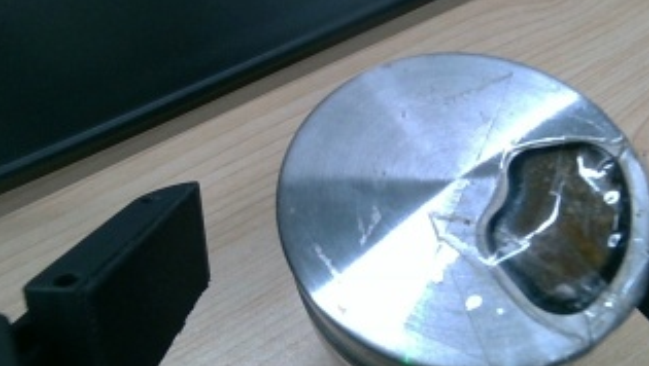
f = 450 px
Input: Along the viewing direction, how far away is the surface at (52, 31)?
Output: 24.0 centimeters
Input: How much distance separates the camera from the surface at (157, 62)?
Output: 21.7 centimeters
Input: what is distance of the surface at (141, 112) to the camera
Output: 19.1 centimeters
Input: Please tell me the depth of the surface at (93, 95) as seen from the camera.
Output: 20.9 centimeters
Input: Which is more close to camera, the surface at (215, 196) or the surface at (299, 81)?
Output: the surface at (215, 196)
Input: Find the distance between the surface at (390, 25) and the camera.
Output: 22.2 centimeters
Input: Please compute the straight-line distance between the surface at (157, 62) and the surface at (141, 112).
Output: 3.8 centimeters
